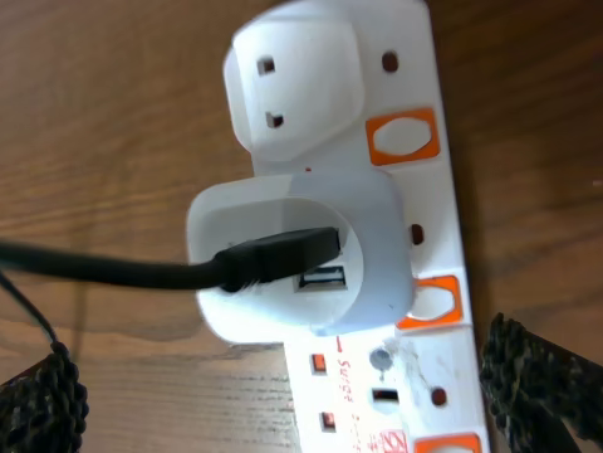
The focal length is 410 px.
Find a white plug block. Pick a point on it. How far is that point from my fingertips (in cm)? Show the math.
Where the fingertips would meet: at (266, 374), depth ≈ 9.5 cm
White plug block: at (292, 67), depth ≈ 13.3 cm
Ahead = object depth - fingertip depth = 13.3 - 9.5 = 3.8 cm
Right of the fingertips ≈ 0.8 cm
Down from the fingertips ≈ -8.6 cm
Total distance = sqrt(ahead^2 + right^2 + down^2) = sqrt(3.8^2 + 0.8^2 + (-8.6)^2) = 9.4 cm
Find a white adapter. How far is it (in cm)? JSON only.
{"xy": [344, 297], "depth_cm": 10.6}
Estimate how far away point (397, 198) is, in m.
0.10
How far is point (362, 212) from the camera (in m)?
0.10
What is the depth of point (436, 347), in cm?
13.1
